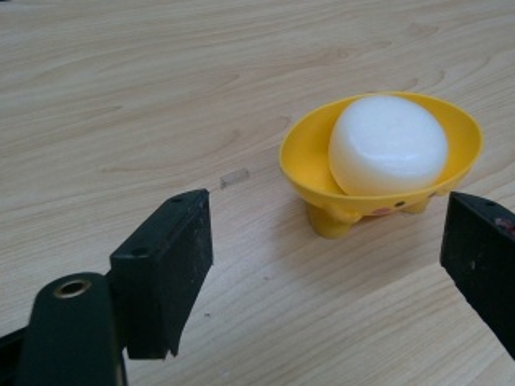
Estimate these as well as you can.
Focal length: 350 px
required jaw opening for the white ball seen at <388, 140> = 6.4 cm
distance the white ball seen at <388, 140> to the yellow bowl seen at <337, 209> = 4.7 cm
